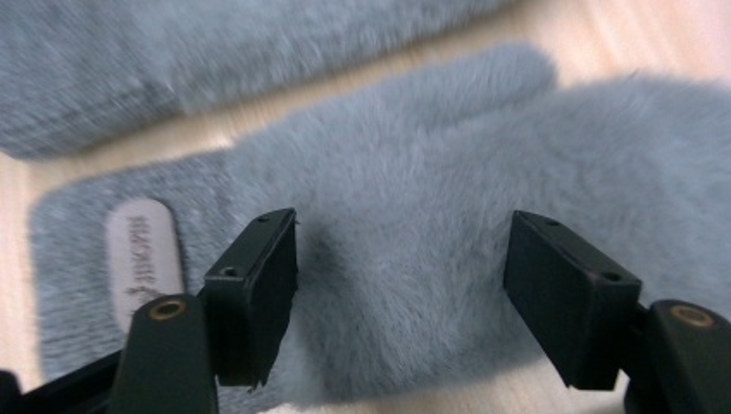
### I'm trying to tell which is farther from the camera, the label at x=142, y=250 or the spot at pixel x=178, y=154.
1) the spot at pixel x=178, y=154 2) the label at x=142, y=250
1) the spot at pixel x=178, y=154

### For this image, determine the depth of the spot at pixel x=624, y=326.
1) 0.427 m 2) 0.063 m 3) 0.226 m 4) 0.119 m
2) 0.063 m

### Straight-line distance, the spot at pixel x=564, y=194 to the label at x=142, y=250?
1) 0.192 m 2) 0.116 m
2) 0.116 m

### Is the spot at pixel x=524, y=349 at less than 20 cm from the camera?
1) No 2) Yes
2) Yes

